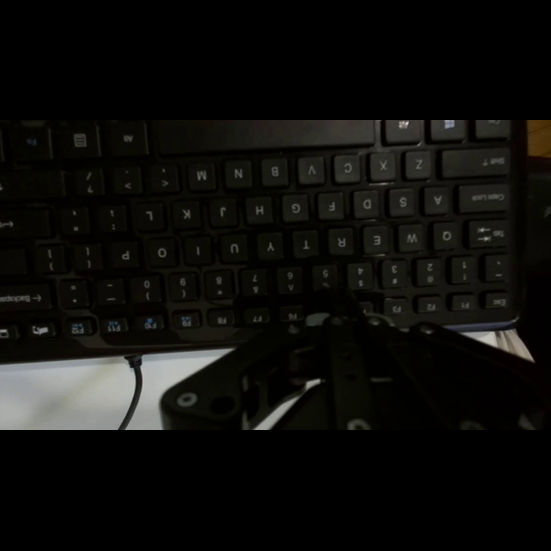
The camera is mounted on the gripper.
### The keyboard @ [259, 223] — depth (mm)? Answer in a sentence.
The keyboard @ [259, 223] has a depth from the camera of 167 millimeters.

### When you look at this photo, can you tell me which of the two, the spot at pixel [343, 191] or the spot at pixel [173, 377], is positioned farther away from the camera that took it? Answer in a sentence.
Of the spot at pixel [343, 191] and the spot at pixel [173, 377], the one sitting further away is the spot at pixel [173, 377].

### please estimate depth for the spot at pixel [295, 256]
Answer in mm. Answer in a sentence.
The spot at pixel [295, 256] lies at roughly 169 millimeters from the camera.

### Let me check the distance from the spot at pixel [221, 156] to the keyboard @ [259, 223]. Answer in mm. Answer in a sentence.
Between the spot at pixel [221, 156] and the keyboard @ [259, 223], the distance is 40 millimeters.

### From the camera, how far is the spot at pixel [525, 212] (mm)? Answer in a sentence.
The distance from the camera to the spot at pixel [525, 212] is 175 millimeters.

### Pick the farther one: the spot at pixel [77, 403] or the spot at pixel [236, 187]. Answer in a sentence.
Of the spot at pixel [77, 403] and the spot at pixel [236, 187], the more distant from the viewpoint is the spot at pixel [77, 403].

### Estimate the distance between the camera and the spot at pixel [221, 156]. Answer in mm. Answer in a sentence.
The distance from the camera to the spot at pixel [221, 156] is 165 millimeters.

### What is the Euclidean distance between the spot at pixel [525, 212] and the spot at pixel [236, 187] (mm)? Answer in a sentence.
The vector from the spot at pixel [525, 212] to the spot at pixel [236, 187] has a length of 159 millimeters.

